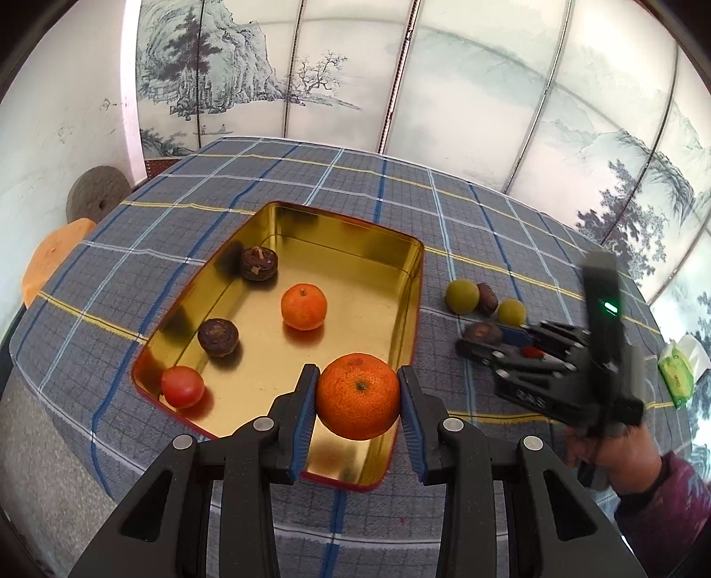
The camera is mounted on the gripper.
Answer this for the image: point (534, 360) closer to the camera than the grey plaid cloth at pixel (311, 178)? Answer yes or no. yes
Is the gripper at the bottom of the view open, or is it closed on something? Closed on an orange fruit
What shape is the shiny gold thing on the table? It is a rectangle with rounded corners.
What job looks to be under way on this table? Moving fruit into a tin
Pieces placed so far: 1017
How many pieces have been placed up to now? So far, 1017 pieces have been placed.
